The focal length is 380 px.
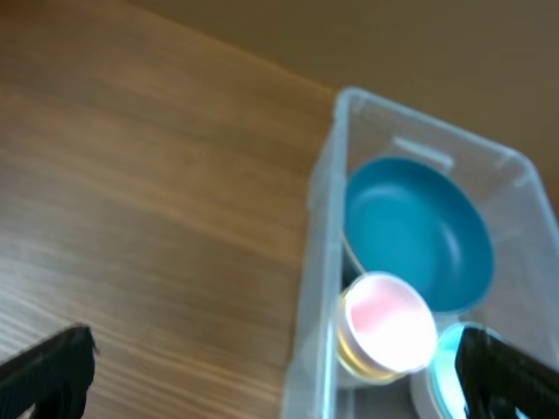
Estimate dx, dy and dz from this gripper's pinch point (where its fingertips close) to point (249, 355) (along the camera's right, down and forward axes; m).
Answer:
(-0.028, 0.109, 0.273)

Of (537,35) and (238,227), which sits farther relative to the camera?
(537,35)

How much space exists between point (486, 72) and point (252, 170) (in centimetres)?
42.3

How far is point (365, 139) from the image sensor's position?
0.49 meters

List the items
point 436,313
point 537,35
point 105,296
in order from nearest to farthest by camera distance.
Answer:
point 105,296 < point 436,313 < point 537,35

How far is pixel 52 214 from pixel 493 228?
1.732 ft

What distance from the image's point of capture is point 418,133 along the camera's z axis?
0.48m

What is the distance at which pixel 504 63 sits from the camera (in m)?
0.59

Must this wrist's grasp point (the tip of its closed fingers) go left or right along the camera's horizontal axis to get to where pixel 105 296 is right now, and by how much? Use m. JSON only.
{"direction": "left", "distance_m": 0.164}

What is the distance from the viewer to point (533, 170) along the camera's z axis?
0.47 meters

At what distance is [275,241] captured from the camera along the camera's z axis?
455 millimetres

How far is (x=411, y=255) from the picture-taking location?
47.8 cm

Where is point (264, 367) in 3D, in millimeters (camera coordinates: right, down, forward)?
(-14, 153, 366)

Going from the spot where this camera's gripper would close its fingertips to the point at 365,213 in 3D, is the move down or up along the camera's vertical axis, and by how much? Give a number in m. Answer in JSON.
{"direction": "up", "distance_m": 0.029}

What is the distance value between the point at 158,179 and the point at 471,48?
51.1 cm

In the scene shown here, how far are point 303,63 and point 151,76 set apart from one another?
26.1 cm

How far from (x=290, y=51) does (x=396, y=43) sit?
175 millimetres

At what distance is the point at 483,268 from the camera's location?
441mm

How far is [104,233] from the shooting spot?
1.286 feet

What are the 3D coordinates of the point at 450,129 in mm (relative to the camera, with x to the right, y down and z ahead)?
(213, -100, 470)

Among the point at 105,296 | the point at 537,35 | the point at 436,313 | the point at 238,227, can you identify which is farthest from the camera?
the point at 537,35

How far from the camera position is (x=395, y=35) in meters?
0.59

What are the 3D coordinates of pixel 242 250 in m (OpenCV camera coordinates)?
(-0.042, 0.047, 0.434)

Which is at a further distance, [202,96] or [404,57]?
[404,57]

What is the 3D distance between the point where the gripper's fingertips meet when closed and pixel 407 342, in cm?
22.2

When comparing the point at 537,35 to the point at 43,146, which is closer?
the point at 43,146

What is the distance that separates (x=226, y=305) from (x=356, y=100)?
0.917 feet
